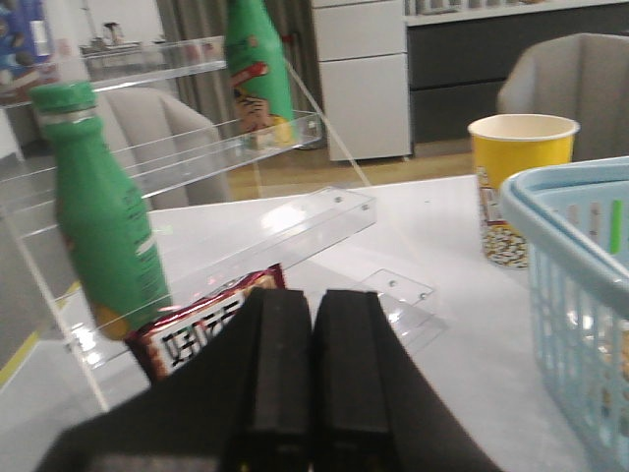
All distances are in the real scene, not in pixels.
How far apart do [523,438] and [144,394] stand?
0.40 meters

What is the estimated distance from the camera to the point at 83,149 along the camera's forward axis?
34.7cm

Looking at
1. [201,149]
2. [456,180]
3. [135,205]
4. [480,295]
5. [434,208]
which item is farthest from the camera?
[456,180]

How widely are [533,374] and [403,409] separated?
439mm

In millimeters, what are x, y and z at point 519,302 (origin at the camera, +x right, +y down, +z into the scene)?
(234, 101, 557)

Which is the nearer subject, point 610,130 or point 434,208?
point 434,208

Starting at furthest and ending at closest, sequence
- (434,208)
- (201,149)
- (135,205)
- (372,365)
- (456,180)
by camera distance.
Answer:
(456,180)
(434,208)
(201,149)
(135,205)
(372,365)

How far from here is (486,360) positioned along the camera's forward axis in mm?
475

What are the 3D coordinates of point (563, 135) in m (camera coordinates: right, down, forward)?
(0.275, -0.087, 0.538)

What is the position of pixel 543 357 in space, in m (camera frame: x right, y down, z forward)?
(0.197, 0.123, 0.418)

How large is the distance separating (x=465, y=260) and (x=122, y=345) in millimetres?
449

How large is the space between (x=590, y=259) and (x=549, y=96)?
1537mm

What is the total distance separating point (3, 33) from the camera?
16.38 inches

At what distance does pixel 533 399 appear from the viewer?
424 mm

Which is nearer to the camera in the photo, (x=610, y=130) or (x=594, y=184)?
(x=594, y=184)

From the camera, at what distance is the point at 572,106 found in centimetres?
163.0

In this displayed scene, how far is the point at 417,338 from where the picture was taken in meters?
0.52

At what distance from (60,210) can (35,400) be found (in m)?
0.26

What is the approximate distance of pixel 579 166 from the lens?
16.37 inches

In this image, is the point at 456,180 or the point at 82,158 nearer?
the point at 82,158

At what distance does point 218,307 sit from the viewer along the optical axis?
1.280ft

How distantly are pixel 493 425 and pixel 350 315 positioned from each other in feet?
1.21

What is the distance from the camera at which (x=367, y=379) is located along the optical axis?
8.0cm
